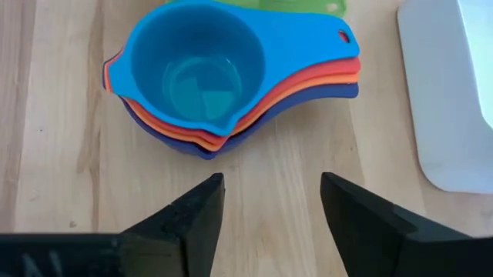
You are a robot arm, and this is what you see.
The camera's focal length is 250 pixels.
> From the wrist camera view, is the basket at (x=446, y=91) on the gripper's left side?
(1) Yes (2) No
2
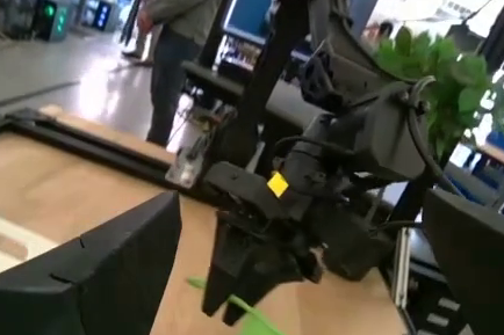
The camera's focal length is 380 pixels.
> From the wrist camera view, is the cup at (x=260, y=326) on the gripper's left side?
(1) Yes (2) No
1
